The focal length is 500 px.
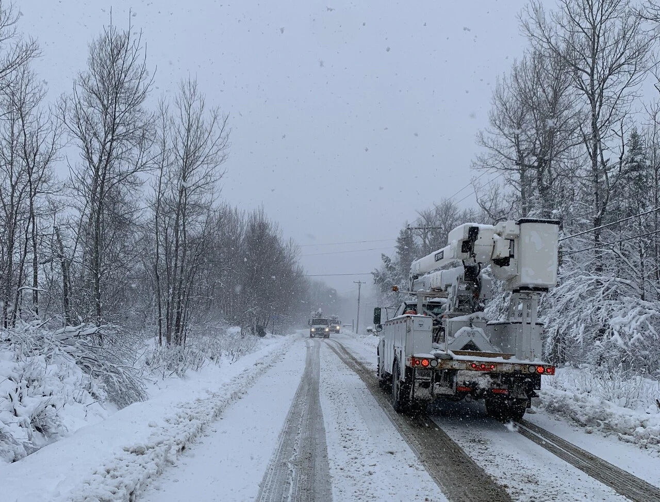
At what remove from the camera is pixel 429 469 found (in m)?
5.77

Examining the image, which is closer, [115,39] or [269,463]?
[269,463]

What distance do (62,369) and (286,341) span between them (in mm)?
30113

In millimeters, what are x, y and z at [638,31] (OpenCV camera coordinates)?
(10365, -7372, 16969)

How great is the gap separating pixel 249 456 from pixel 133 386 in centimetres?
348

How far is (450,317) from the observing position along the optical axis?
9836 mm

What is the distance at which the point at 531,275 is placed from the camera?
8062mm

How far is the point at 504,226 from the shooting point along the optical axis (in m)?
8.34

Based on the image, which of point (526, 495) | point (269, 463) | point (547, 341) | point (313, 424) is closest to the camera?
point (526, 495)

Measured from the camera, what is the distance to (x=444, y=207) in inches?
2096

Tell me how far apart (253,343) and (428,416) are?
55.7 ft

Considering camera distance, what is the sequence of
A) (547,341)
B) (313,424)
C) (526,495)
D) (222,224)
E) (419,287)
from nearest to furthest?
1. (526,495)
2. (313,424)
3. (419,287)
4. (547,341)
5. (222,224)

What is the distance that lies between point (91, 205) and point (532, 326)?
11185mm

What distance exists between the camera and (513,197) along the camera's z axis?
2252 centimetres

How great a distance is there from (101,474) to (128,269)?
420 inches

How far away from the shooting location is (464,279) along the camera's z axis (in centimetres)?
962

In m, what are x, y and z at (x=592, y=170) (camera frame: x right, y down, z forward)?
(9.18, -2.82, 17.66)

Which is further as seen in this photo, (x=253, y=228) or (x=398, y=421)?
(x=253, y=228)

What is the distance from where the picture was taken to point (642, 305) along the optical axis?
1430cm

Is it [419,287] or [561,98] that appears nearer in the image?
[419,287]

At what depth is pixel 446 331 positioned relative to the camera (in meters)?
8.25

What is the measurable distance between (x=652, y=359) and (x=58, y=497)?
15001 mm

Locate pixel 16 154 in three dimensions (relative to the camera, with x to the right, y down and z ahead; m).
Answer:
(-8.49, -2.62, 13.65)
